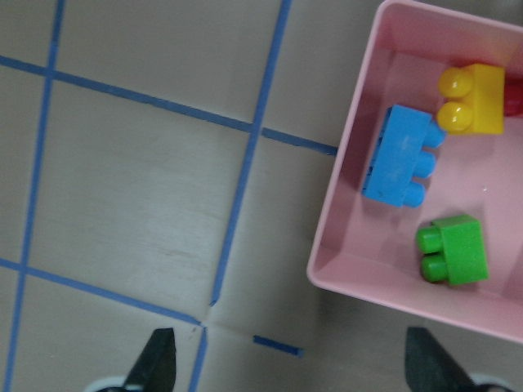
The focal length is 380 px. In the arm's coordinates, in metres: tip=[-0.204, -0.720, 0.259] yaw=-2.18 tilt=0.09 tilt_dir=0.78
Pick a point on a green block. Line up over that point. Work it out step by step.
Green block: at (451, 245)
Where the gripper would land: (296, 224)
Offset right in the picture ≈ 0.154 m
Offset up in the picture ≈ -0.016 m
Picture right, in the arm's axes = (cos(yaw), sin(yaw)) = (cos(-2.18), sin(-2.18)) = (-0.572, -0.820)
Picture up, in the arm's axes = (-sin(yaw), cos(yaw)) = (0.820, -0.572)
Move = offset right * picture right + offset up * picture up = 0.154 * (-0.572, -0.820) + (-0.016) * (0.820, -0.572) = (-0.101, -0.117) m
Goal = tip + move = (-0.204, -0.720) + (-0.101, -0.117) = (-0.305, -0.837) m
Length of the move = sqrt((-0.101)^2 + (-0.117)^2) = 0.155 m
Lined up to begin with (within 0.02 m)? 0.155 >= 0.02, so no
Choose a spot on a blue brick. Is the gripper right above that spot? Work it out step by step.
Blue brick: at (400, 159)
Where the gripper would land: (296, 224)
Offset right in the picture ≈ 0.103 m
Offset up in the picture ≈ 0.071 m
Picture right, in the arm's axes = (cos(yaw), sin(yaw)) = (cos(-2.18), sin(-2.18)) = (-0.572, -0.820)
Picture up, in the arm's axes = (-sin(yaw), cos(yaw)) = (0.820, -0.572)
Move = offset right * picture right + offset up * picture up = 0.103 * (-0.572, -0.820) + 0.071 * (0.820, -0.572) = (-0.001, -0.125) m
Goal = tip + move = (-0.204, -0.720) + (-0.001, -0.125) = (-0.205, -0.845) m
Length of the move = sqrt((-0.001)^2 + (-0.125)^2) = 0.125 m
Lined up (within 0.02 m)? 0.125 >= 0.02, so no
